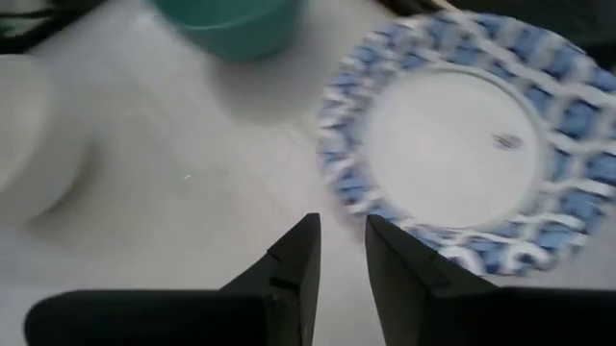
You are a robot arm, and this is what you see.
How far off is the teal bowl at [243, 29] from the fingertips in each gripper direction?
Left by 67 mm, then up by 78 mm, then forward by 178 mm
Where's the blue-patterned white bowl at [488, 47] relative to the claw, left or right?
Right
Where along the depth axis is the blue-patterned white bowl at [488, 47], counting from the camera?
Around 240 mm
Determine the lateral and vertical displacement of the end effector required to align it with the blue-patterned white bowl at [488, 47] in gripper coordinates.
Right by 126 mm, then up by 64 mm
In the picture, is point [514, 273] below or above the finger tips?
Below
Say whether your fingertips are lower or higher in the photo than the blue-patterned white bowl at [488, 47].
Lower
